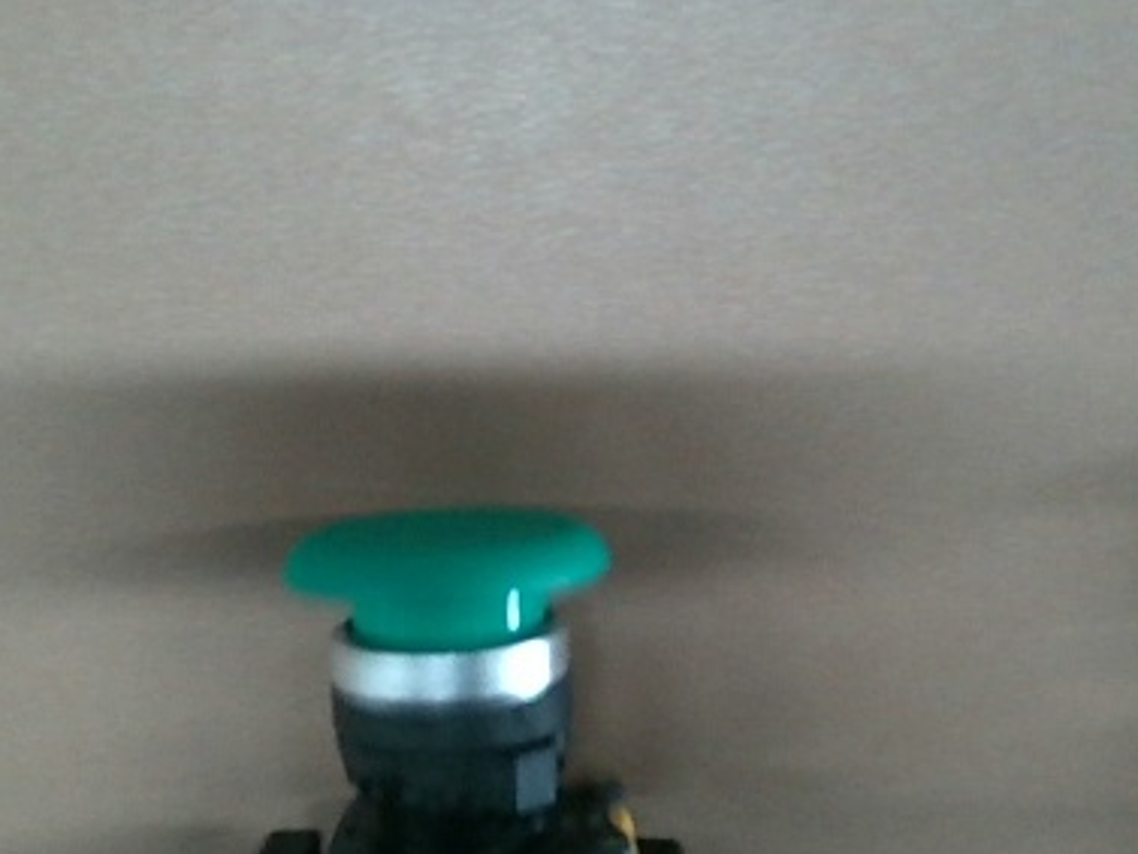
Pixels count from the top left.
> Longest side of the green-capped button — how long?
about 39 mm
